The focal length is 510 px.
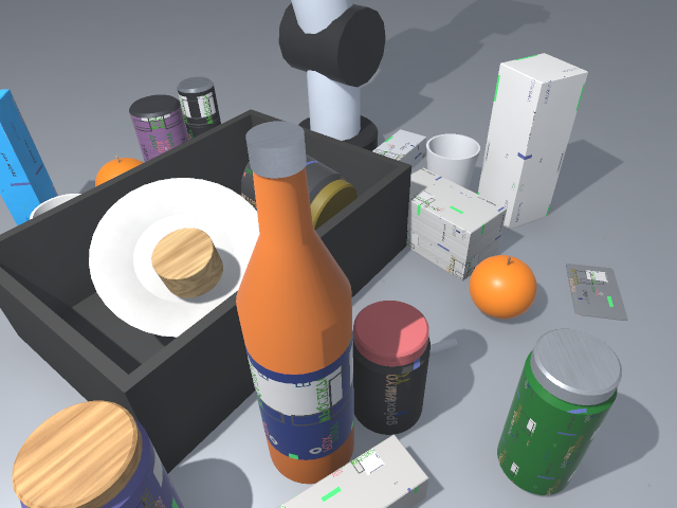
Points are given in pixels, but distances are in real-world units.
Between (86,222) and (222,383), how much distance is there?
25.6 cm

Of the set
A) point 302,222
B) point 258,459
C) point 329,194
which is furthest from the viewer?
point 329,194

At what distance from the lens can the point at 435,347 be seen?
52.5 cm

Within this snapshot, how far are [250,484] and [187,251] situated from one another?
0.215m

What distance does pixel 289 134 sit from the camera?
10.38 inches

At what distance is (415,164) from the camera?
815 millimetres

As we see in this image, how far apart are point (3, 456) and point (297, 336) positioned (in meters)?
0.337

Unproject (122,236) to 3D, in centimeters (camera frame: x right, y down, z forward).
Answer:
(-21.9, -1.8, 52.0)

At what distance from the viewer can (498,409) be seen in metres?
0.479

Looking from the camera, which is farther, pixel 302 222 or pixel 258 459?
pixel 258 459

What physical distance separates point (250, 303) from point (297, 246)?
51mm

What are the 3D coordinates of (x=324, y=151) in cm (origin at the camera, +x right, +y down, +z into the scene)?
(-1.8, -12.9, 64.9)

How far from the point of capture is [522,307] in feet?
1.739

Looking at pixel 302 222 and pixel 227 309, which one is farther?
pixel 227 309

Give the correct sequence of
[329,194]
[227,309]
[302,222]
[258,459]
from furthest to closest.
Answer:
[329,194] > [258,459] > [227,309] > [302,222]

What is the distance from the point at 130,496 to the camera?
0.998 feet

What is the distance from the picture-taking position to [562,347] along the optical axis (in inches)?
13.96

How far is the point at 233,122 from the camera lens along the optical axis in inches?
26.88

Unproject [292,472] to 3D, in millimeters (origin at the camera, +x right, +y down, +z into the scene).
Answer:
(-38, 179, 423)

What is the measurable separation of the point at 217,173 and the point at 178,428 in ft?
1.208

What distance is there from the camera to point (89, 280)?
0.598 m

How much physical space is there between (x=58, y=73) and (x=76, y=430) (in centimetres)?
110.2

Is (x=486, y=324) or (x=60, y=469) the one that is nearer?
(x=60, y=469)
